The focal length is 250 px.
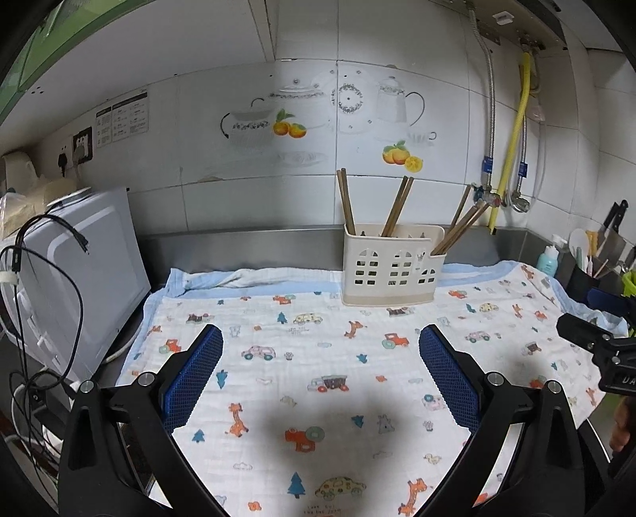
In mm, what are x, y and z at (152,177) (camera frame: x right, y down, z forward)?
(-373, -178, 428)

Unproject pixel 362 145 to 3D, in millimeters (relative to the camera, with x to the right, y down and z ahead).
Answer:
(85, -231, 464)

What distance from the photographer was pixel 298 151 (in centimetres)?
45.6

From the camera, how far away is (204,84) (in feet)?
1.19

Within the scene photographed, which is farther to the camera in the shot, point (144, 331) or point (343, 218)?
point (343, 218)

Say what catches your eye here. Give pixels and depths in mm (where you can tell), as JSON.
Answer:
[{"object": "cartoon-print cloth", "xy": [318, 358], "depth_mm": 342}, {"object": "cream plastic utensil holder", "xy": [391, 264], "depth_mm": 415}, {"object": "white microwave", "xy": [79, 270]}]

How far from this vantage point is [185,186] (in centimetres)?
45.3

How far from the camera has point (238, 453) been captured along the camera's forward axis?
0.649 feet

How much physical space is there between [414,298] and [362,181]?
0.869 ft

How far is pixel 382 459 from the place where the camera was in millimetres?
196

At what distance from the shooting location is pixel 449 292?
1.612ft

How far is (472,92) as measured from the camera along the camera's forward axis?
0.41 m

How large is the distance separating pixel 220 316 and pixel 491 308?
0.55 m

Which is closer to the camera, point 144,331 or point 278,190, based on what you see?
point 144,331

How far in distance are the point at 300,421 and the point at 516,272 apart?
2.164ft

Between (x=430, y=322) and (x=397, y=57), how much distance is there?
550 mm

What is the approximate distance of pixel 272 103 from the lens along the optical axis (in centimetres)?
40.5

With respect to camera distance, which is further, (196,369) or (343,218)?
(343,218)
